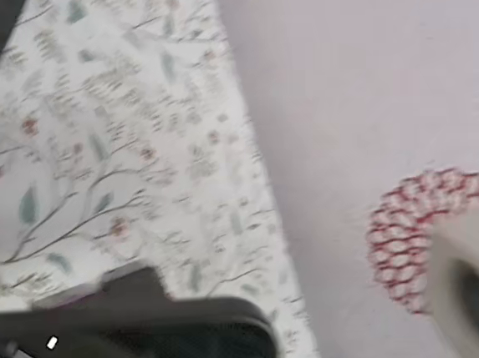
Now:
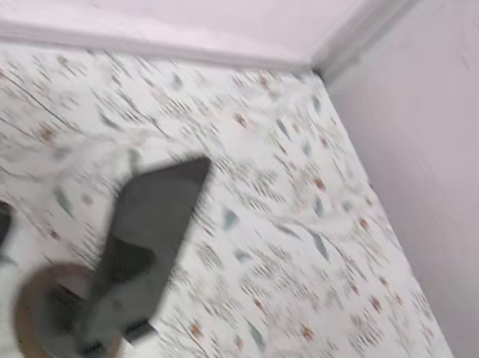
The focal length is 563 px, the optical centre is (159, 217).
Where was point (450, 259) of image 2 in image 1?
[281, 108]
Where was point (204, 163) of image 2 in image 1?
out of view
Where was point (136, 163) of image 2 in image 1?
out of view
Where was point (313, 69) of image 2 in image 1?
out of view
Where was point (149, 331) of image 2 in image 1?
out of view
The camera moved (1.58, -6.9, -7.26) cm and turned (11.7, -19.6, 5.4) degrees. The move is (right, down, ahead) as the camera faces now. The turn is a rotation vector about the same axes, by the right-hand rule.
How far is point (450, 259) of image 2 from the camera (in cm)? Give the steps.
Match in image 1: (281, 108)
Lens distortion: small, but non-square pixels can throw off triangulation
Estimated depth ≈ 74.5 cm
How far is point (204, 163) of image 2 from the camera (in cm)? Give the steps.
Match in image 1: out of view, so can't triangulate
Estimated depth ≈ 32.7 cm
